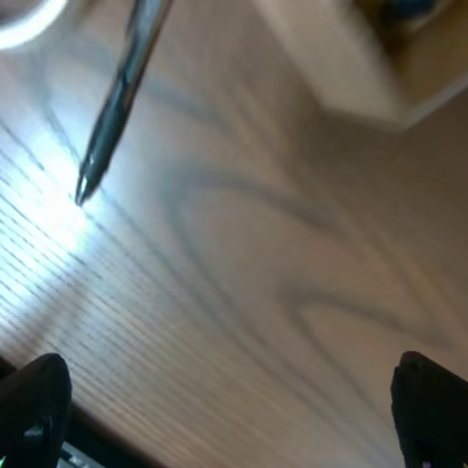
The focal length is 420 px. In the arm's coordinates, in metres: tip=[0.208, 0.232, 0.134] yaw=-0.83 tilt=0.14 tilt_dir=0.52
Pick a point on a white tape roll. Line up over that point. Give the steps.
White tape roll: at (1, 34)
Where the gripper would land: (221, 217)
Offset right in the image ≈ -0.095 m
Offset up in the image ≈ 0.088 m
Image right, in the arm's axes = (cos(yaw), sin(yaw)) = (cos(-0.83), sin(-0.83)) = (0.675, -0.738)
Image up, in the arm's axes = (-sin(yaw), cos(yaw)) = (0.738, 0.675)
Move = offset right * image right + offset up * image up = -0.095 * (0.675, -0.738) + 0.088 * (0.738, 0.675) = (0.001, 0.130) m
Target = tip + move = (0.208, 0.232) + (0.001, 0.130) = (0.209, 0.362) m
Length of the move = sqrt(0.001^2 + 0.130^2) = 0.130 m
Already lined up (within 0.02 m)? 0.130 >= 0.02, so no
